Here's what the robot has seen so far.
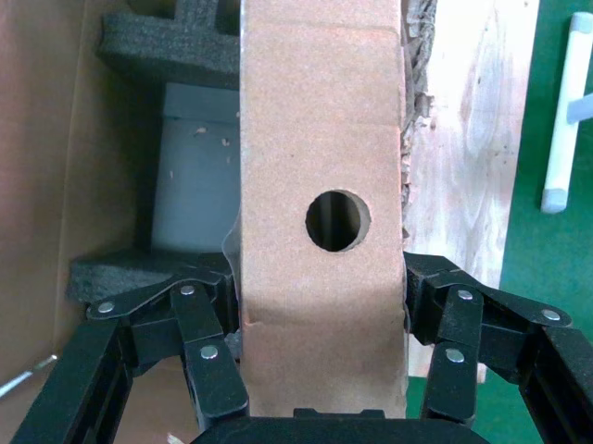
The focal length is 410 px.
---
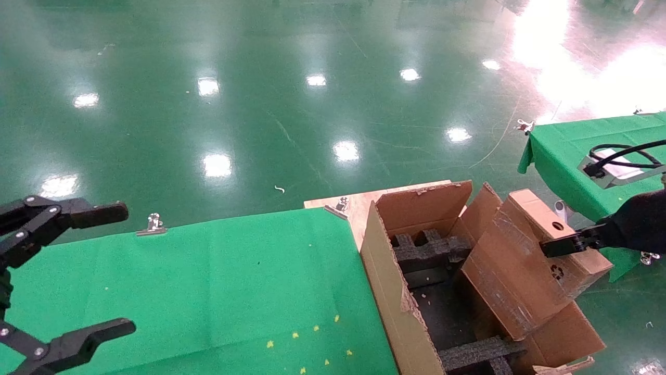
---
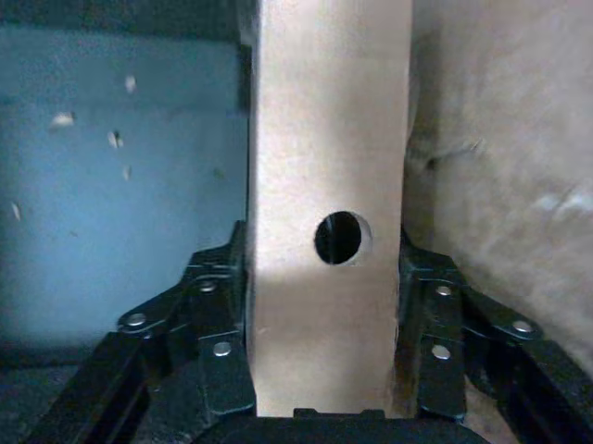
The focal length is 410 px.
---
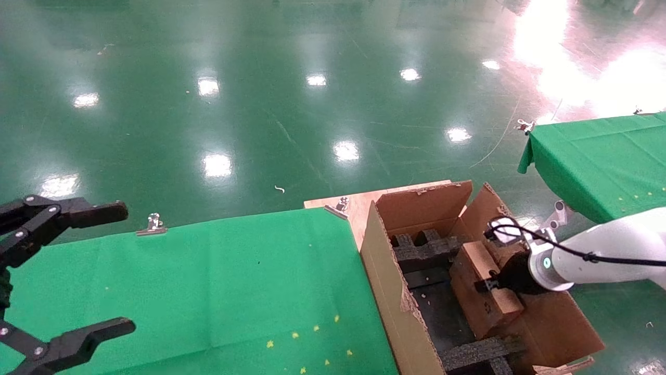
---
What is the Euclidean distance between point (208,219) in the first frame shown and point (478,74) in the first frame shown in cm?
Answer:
85.6
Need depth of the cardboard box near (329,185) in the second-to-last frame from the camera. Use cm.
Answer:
12.4
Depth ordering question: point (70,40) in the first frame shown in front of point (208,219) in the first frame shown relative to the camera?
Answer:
yes
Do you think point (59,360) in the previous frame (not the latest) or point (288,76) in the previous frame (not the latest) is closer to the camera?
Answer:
point (288,76) in the previous frame (not the latest)
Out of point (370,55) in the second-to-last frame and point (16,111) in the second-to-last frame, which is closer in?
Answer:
point (370,55) in the second-to-last frame
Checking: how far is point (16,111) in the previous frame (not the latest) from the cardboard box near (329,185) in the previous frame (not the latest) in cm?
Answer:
23.1
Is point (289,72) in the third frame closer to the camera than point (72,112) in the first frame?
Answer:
yes
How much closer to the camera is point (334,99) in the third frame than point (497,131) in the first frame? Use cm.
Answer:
92.2
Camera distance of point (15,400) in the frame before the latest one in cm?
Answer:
22.9
